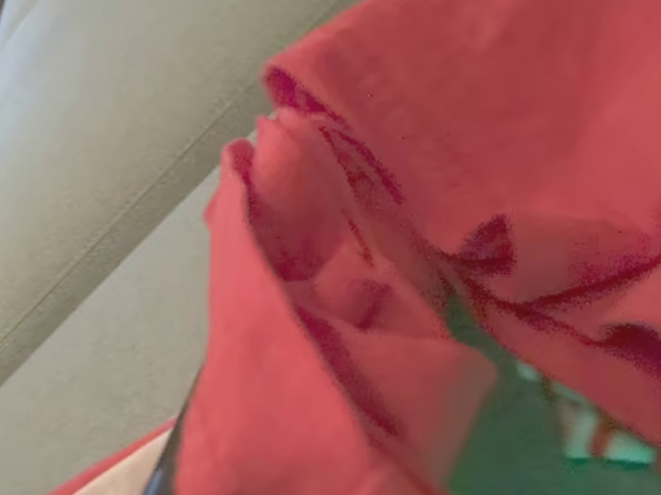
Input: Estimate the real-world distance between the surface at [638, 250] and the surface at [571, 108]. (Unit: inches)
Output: around 1.6 inches
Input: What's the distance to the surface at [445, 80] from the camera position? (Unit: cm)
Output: around 14.9 centimetres
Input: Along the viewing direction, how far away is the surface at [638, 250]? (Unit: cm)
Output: around 11.5 centimetres
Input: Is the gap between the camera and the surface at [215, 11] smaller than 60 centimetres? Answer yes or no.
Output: yes
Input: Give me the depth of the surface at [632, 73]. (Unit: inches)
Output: around 5.4 inches
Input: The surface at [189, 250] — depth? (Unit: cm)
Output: around 27.2 centimetres
